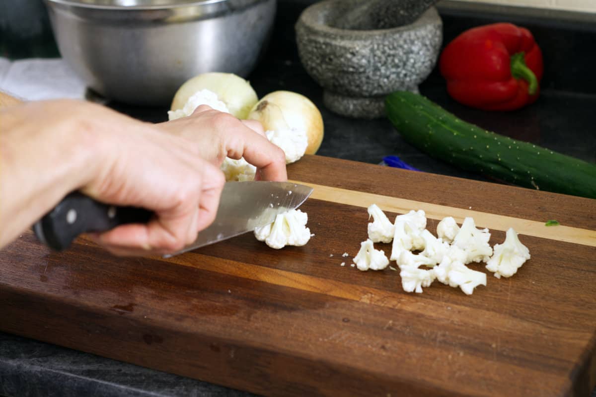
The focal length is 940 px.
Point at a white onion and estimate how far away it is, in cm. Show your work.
Pixel: (223, 90)
Opposite edges: (178, 88), (257, 97)
Span in the image = √((257 − 178)² + (97 − 88)²) = 80 px
Actual span ≈ 8.0 cm
Depth = focal length × actual span / span in the image = 940 × 8.0 / 80 = 94.0 cm
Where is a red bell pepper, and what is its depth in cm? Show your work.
Pixel: (492, 67)
Opposite edges: (439, 66), (542, 68)
Span in the image = √((542 − 439)² + (68 − 66)²) = 103 px
Actual span ≈ 11.6 cm
Depth = focal length × actual span / span in the image = 940 × 11.6 / 103 = 105.9 cm
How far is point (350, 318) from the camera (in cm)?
68.6
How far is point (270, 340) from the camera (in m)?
0.670
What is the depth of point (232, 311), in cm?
69.4
